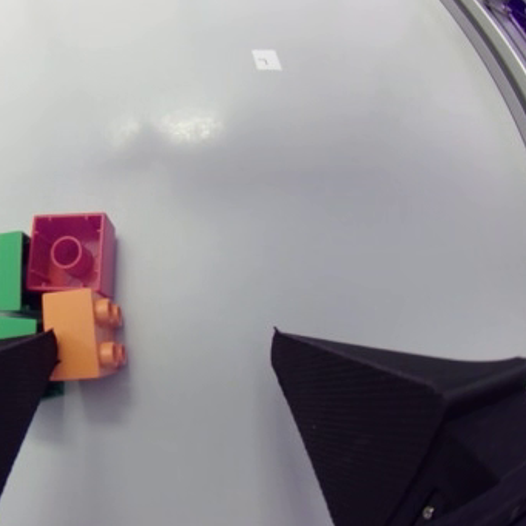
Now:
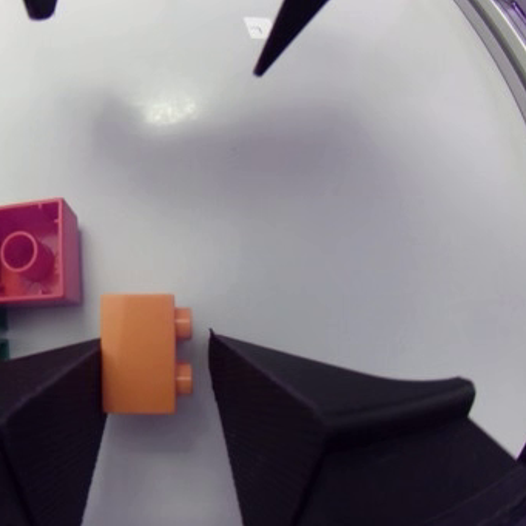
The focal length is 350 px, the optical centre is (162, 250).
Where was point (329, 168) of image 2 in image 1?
[331, 181]
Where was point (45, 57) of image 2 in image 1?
[83, 85]
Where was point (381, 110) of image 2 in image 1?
[381, 126]
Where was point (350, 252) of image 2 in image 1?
[349, 253]
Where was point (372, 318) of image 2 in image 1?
[369, 311]
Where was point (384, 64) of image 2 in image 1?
[385, 82]
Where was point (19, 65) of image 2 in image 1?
[59, 92]
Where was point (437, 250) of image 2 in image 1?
[431, 252]
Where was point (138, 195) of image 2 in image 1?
[166, 206]
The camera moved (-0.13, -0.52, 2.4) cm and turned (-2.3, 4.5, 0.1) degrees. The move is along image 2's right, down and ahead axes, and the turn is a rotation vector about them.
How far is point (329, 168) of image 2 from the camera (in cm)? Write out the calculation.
Match in image 1: (331, 181)
Lens distortion: too large to triangulate
Depth by eye ~ 13.1 cm
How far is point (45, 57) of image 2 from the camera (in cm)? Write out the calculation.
Match in image 1: (83, 85)
Lens distortion: too large to triangulate
Depth by eye ~ 14.9 cm
